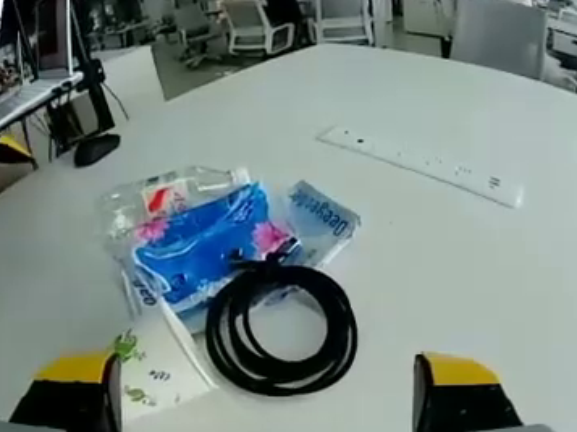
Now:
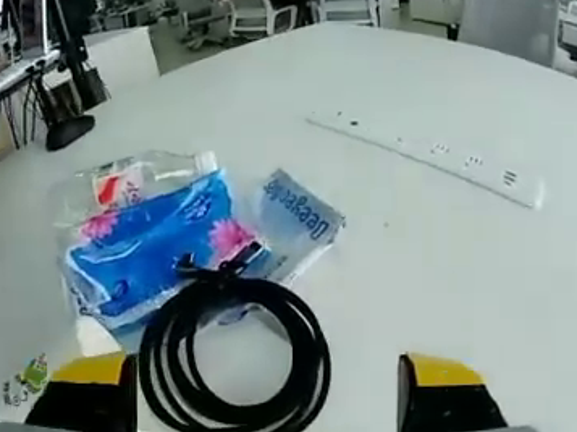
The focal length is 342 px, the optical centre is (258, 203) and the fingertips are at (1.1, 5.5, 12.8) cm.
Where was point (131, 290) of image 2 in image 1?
[188, 281]
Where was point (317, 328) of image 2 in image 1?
[346, 302]
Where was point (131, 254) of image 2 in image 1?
[190, 251]
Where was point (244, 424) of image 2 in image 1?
[292, 377]
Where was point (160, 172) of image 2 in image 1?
[202, 184]
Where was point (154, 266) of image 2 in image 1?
[206, 261]
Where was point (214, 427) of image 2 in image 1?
[266, 380]
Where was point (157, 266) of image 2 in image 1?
[208, 261]
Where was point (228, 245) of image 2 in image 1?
[268, 241]
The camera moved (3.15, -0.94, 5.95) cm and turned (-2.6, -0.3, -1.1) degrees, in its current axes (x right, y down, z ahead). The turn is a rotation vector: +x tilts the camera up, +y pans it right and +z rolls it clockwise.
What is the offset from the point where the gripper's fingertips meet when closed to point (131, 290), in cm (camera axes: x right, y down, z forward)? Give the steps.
Same point in image 1: (188, 281)
Lens distortion: too large to triangulate
Depth by eye ≈ 22.8 cm
Right of the camera ≈ -9.1 cm
Down from the camera ≈ 6.3 cm
Offset = (right, down, depth) − fingertips = (-9.1, 6.3, 22.8) − (1.1, 5.5, 12.8) = (-10.2, 0.8, 10.0) cm
Between the fingers? no
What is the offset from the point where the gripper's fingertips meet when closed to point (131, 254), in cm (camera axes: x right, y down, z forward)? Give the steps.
Same point in image 1: (190, 251)
Lens distortion: too large to triangulate
Depth by eye ≈ 22.9 cm
Right of the camera ≈ -9.0 cm
Down from the camera ≈ 3.7 cm
Offset = (right, down, depth) − fingertips = (-9.0, 3.7, 22.9) − (1.1, 5.5, 12.8) = (-10.1, -1.8, 10.1) cm
Between the fingers? no
